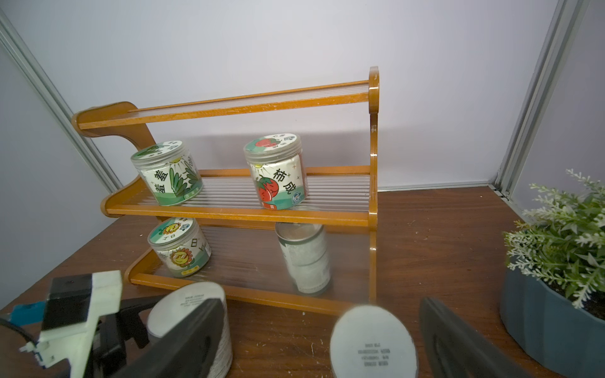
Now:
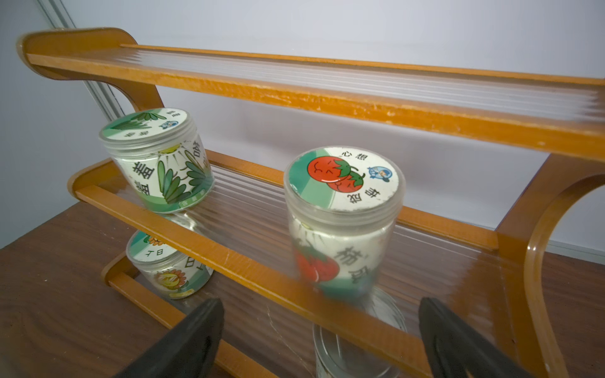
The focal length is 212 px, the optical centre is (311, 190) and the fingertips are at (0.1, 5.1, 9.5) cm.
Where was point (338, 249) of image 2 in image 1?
[273, 172]
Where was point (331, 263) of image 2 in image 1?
[273, 183]
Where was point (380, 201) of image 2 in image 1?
[286, 145]
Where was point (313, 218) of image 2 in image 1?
[258, 158]
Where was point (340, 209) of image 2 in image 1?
[268, 151]
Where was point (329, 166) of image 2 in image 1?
[265, 141]
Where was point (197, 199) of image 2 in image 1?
[194, 193]
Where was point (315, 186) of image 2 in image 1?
[258, 147]
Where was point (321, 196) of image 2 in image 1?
[261, 149]
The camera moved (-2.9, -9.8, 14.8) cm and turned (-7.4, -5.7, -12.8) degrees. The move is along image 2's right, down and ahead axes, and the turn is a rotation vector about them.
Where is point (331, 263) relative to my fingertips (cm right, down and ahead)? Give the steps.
Same point in image 1: (273, 183)
Lens distortion: small
Corrected for the turn = (273, 183) rotated by (7.4, 5.7, 12.8) degrees = (299, 150)
Parallax in y = 150 - 263 = -113 px
Pixels from centre = 150 - 190 = -40 px
Depth = (focal length * move down - pixels from centre * move ahead) / parallax = (212 * (-9.8) - (-40) * 14.8) / (-113) = (-2077.6 - (-592)) / (-113) = -1485.6 / (-113) = 13.1 cm
Right of the camera: about 1.2 cm
Down from the camera: about 4.2 cm
Offset = (right, down, depth) - fingertips = (1.2, 4.2, 13.1) - (0.1, 5.1, 9.5) = (1.1, -0.9, 3.6) cm
If I closed now, would that point be between the fingertips? no
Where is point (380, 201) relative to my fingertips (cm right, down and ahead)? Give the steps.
Same point in image 1: (286, 145)
Lens distortion: small, but non-square pixels can throw off triangulation
Estimated depth: about 12.0 cm
Right of the camera = (x - centre x) * depth / focal length = (380 - 311) * 12.0 / 212 = 3.9 cm
Down from the camera = (y - centre y) * depth / focal length = (201 - 190) * 12.0 / 212 = 0.6 cm
Offset = (right, down, depth) - fingertips = (3.9, 0.6, 12.0) - (0.1, 5.1, 9.5) = (3.8, -4.5, 2.5) cm
If I closed now, would that point be between the fingertips? no
